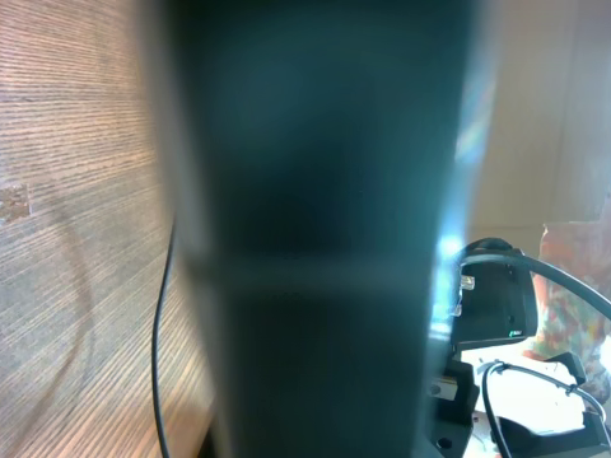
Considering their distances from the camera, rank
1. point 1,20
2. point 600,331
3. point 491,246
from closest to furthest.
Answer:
point 1,20 → point 491,246 → point 600,331

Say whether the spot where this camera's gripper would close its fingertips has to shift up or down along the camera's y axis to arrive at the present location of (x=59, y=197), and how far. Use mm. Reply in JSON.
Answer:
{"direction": "up", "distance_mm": 52}

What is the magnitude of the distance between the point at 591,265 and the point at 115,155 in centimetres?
297.1

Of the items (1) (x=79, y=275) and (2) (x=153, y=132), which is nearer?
(1) (x=79, y=275)

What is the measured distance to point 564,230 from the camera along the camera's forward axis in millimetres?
2501

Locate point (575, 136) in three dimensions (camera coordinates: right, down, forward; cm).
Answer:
(61.5, -21.0, 88.5)

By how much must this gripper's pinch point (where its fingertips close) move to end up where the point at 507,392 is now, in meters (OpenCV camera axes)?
(0.161, 0.103, 0.235)

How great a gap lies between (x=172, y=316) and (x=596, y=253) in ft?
9.425

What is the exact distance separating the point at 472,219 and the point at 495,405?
73.4cm

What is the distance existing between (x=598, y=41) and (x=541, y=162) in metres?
0.274

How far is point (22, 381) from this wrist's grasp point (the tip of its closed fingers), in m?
0.209

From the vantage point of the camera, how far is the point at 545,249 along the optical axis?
2.558 m

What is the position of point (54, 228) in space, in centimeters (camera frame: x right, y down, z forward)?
(-14.3, 0.0, 24.8)

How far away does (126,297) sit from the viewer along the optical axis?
0.326 m

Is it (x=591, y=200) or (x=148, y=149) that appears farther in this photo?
(x=591, y=200)

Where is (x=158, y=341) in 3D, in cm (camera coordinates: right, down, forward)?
(-13.1, 10.1, 38.2)

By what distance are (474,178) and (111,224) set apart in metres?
0.859

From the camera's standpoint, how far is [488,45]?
86.8 centimetres

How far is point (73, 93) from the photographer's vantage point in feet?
0.856

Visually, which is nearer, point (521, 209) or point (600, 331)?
point (521, 209)

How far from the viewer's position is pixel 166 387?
15.74 inches

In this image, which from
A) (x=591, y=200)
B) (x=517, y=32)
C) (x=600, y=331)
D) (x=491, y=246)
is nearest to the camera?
(x=491, y=246)

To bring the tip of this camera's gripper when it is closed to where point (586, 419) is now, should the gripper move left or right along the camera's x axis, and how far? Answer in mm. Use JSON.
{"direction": "right", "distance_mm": 244}

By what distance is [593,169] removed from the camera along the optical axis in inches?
35.42

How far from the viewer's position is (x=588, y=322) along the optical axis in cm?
260.3

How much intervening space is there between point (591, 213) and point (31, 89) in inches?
42.94

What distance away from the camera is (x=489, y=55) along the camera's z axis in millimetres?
873
